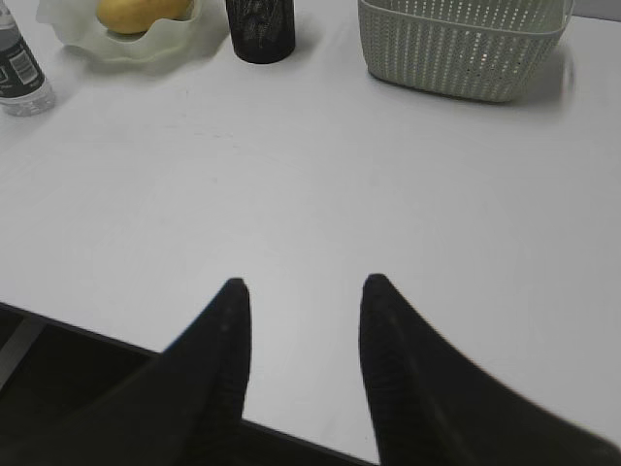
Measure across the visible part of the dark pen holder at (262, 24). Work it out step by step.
Actual size ≈ 7.2 cm
Opposite edges: (231, 32), (294, 32)
Apparent size = 294 − 231 = 63 px
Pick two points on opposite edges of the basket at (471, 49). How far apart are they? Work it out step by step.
Actual size ≈ 18.0 cm
Opposite edges: (363, 50), (550, 50)
Apparent size = 550 − 363 = 187 px
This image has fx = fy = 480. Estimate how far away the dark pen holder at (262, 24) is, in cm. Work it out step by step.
Distance = focal length × actual size ÷ apparent size = 480 × 7.2 ÷ 63 = 54.9 cm
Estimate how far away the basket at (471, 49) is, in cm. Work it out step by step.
Distance = focal length × actual size ÷ apparent size = 480 × 18.0 ÷ 187 = 46.2 cm
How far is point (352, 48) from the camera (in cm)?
57.0
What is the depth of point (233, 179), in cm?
45.0
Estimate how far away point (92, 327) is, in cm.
36.5
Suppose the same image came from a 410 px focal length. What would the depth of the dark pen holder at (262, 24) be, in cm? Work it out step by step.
Distance = focal length × actual size ÷ apparent size = 410 × 7.2 ÷ 63 = 46.9 cm
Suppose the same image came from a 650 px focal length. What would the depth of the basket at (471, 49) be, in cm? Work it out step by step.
Distance = focal length × actual size ÷ apparent size = 650 × 18.0 ÷ 187 = 62.6 cm
